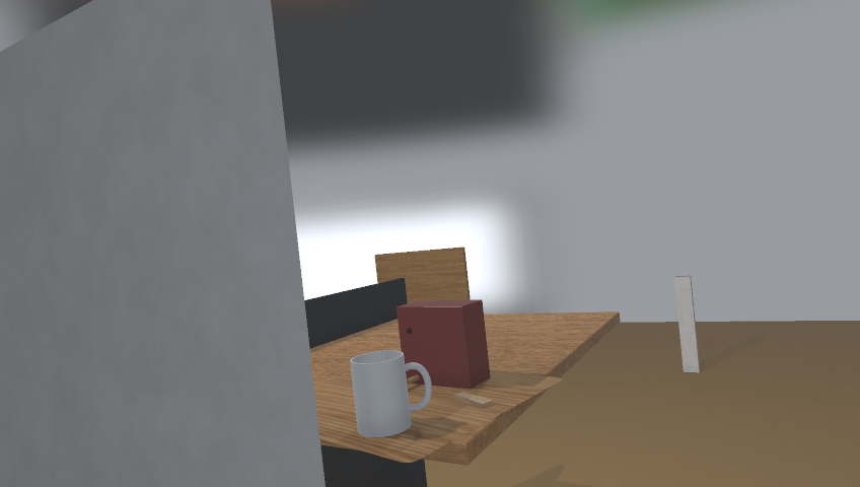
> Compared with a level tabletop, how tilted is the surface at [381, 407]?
90°
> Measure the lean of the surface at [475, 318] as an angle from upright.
0°
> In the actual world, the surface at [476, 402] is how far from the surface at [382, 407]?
170 millimeters
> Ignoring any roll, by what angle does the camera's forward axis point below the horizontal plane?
1°
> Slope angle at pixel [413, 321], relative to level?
90°
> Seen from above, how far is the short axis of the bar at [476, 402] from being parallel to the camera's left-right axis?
34°
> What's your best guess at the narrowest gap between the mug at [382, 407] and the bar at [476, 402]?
94 millimeters
